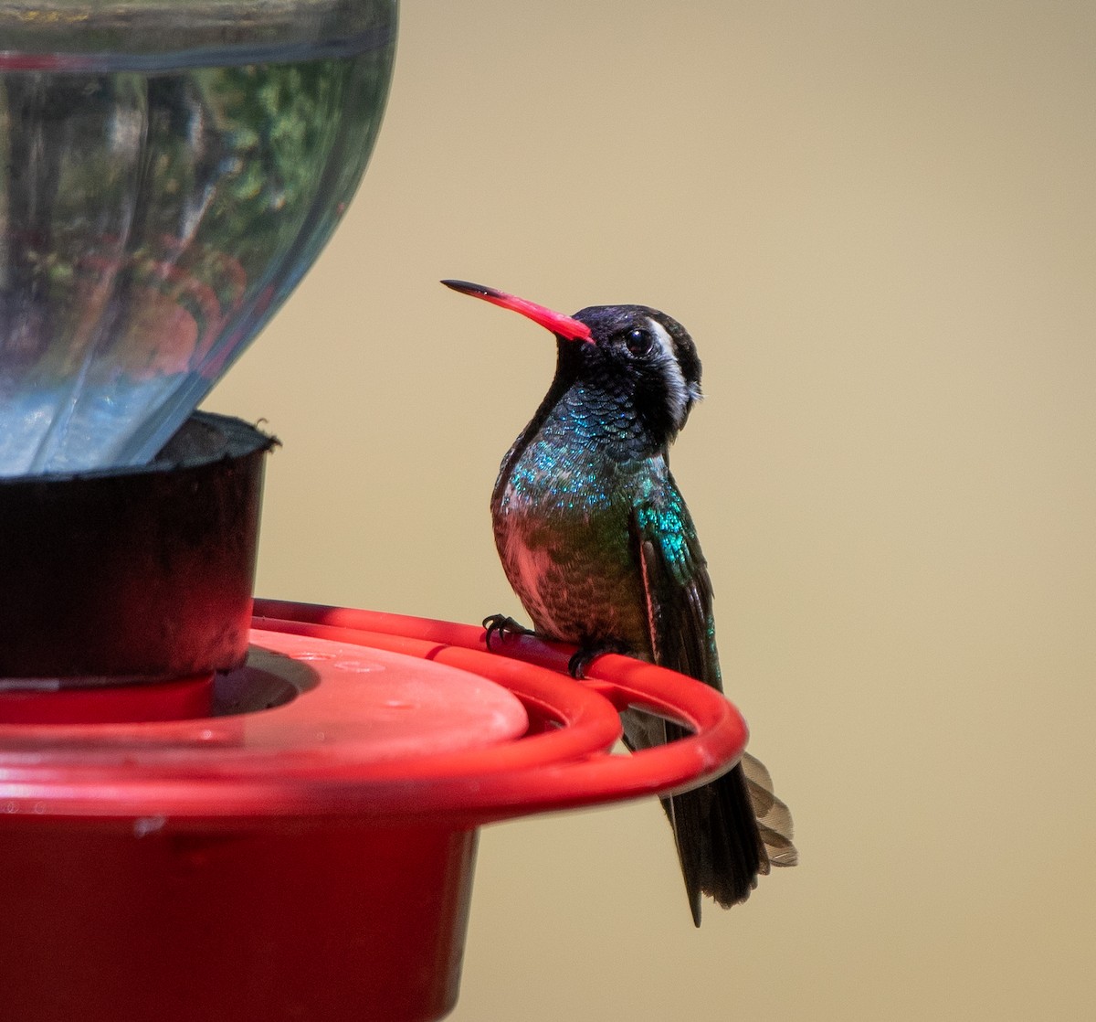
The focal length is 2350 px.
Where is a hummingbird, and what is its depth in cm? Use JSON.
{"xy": [626, 557], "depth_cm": 27.0}
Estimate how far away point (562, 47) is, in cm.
33.3
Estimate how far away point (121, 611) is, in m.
0.181
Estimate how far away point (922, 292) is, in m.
0.339
